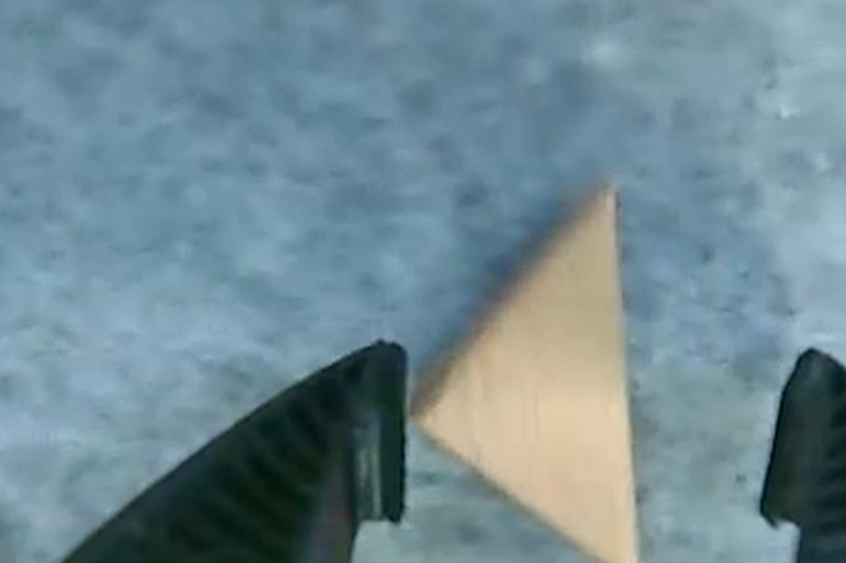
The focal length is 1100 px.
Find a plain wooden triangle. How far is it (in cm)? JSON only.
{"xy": [549, 415], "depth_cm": 12.1}
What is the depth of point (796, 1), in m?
0.12
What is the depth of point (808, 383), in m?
0.11
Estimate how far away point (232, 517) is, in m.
0.09
